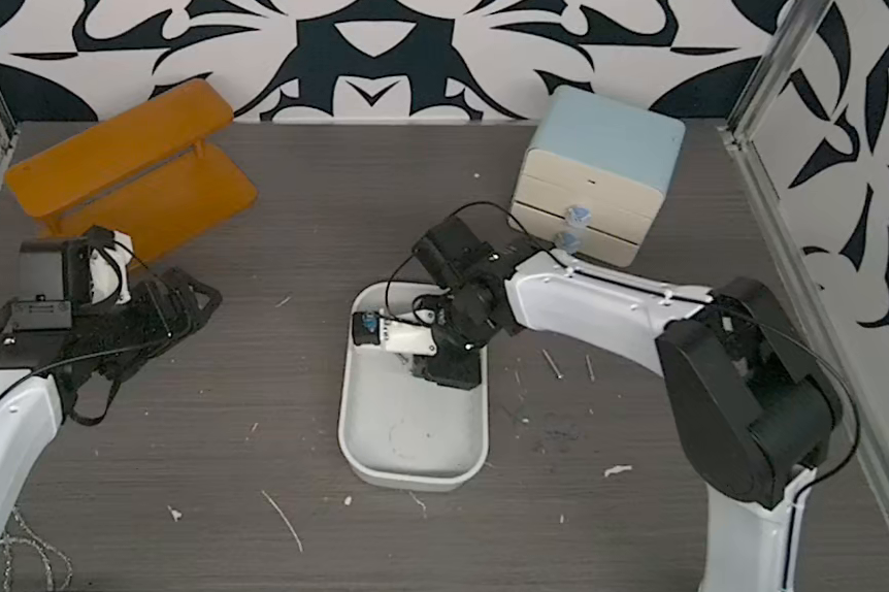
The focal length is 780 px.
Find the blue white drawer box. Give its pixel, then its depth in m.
(594, 177), 0.968 m
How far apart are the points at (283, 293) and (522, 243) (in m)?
0.39
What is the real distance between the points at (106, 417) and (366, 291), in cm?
36.2
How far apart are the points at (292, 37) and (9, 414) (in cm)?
73.4
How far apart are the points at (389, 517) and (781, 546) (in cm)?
39.5
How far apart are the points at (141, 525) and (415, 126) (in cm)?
70.1
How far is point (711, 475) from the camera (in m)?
0.54
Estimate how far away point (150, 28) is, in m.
1.12
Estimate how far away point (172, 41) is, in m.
1.15
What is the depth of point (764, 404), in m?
0.53
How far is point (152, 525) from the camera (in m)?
0.85
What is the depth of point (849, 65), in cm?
102.6
